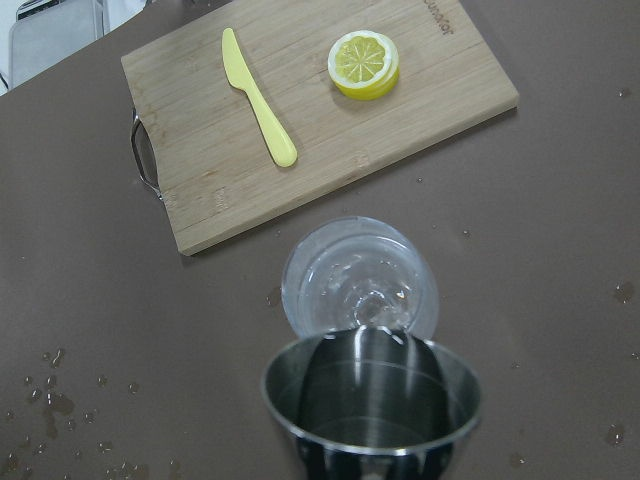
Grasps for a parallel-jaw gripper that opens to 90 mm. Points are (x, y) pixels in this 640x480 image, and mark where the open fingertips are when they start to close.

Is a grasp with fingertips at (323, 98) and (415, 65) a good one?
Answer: Yes

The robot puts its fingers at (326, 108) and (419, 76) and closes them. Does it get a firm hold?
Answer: No

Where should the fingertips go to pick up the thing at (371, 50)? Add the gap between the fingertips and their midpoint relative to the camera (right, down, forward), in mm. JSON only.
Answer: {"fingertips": [[320, 81], [410, 58]], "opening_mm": 84, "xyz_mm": [40, -158, 423]}

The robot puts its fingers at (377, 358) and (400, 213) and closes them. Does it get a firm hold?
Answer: Yes

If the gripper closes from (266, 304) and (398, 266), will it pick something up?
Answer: No

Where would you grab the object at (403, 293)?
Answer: [[366, 213], [368, 354]]

